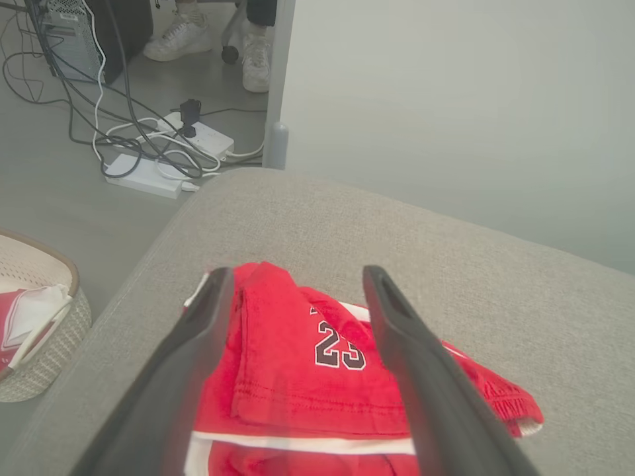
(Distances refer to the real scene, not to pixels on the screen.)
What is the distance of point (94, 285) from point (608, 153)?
3.421ft

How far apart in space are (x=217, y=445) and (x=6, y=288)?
0.706 meters

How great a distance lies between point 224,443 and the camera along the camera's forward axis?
17.2 centimetres

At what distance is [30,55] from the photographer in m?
1.261

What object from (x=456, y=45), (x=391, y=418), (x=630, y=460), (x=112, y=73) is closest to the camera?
(x=391, y=418)

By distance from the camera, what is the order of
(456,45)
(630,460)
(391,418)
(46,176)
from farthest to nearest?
(46,176), (456,45), (630,460), (391,418)

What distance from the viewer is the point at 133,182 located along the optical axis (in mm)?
884

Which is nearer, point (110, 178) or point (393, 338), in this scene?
point (393, 338)

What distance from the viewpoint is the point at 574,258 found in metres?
0.398

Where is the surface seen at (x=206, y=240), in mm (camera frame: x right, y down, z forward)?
(-115, 3, 330)

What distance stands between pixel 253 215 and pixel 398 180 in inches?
17.48

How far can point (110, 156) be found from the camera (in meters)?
0.952

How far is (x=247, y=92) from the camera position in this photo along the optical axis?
1.381 meters

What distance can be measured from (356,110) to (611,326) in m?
0.507

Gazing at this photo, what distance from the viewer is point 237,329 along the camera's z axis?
7.43 inches

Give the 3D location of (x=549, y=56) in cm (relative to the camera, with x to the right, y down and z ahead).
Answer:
(34.6, -27.1, 49.5)

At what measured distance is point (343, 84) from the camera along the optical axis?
606mm

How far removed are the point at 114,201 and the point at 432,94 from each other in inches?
32.19

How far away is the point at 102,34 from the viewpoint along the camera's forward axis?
3.364 ft

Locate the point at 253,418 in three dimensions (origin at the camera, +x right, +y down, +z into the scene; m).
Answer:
(-0.035, 0.099, 0.171)

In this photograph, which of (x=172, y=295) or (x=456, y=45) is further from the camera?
(x=456, y=45)

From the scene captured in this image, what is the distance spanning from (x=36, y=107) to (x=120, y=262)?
780mm

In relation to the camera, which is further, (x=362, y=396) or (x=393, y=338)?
(x=362, y=396)
